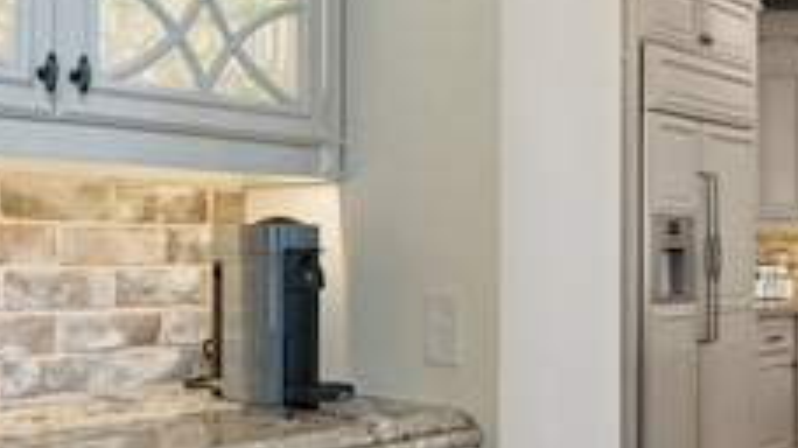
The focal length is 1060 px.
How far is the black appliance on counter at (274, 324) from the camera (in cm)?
177.9
